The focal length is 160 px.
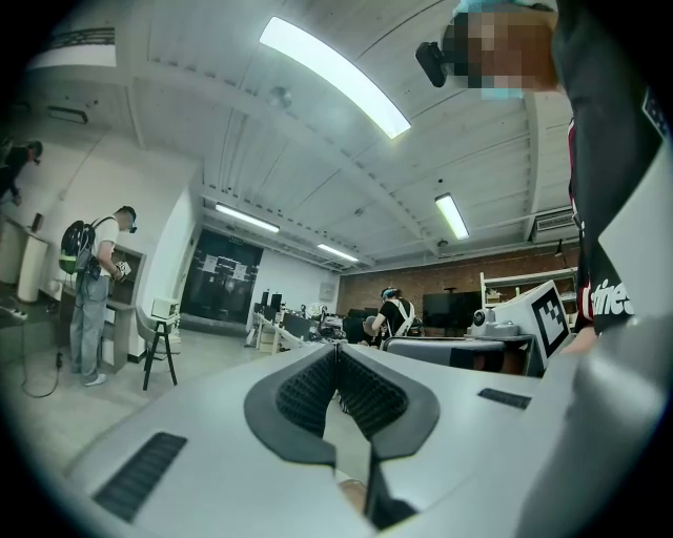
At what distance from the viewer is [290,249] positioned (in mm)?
5167

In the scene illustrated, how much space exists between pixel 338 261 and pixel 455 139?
14.759 ft

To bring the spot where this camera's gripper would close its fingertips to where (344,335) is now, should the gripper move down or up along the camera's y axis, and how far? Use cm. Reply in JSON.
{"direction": "down", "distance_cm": 85.4}

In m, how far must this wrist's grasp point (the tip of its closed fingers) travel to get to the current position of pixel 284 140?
2.38

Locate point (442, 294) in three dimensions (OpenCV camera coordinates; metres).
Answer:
(2.589, 0.657, 3.430)

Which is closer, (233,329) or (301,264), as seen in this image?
(233,329)

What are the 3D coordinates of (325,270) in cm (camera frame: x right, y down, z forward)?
(-39.7, 10.4, 606.5)

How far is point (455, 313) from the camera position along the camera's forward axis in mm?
3074

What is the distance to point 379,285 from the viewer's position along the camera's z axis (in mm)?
5200

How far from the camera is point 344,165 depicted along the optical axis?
1.85 meters

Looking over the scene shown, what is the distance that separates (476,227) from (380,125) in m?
3.08

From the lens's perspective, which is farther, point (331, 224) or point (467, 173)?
point (331, 224)

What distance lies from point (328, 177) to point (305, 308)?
13.190 feet

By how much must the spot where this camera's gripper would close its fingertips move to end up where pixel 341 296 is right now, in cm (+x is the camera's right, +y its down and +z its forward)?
(20.6, 109.6, 610.1)

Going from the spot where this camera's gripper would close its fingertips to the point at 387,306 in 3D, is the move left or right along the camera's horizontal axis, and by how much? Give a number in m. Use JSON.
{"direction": "right", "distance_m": 0.563}

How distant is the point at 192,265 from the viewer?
3754mm

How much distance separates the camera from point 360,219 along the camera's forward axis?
324.5cm

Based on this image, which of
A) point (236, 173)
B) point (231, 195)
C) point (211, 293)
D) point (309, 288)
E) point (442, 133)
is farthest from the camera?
point (309, 288)

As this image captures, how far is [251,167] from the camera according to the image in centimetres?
210.8

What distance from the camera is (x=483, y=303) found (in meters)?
2.41

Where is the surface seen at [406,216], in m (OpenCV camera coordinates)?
(1.327, -0.960, 2.773)

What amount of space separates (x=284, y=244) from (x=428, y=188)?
425.6 centimetres

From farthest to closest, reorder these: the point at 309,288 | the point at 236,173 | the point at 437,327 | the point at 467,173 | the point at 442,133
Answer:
the point at 309,288
the point at 437,327
the point at 236,173
the point at 467,173
the point at 442,133

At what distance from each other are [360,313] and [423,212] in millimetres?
2271

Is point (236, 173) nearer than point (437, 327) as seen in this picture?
Yes

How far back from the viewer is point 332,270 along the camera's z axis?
5925mm

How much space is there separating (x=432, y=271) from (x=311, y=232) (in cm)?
347.9
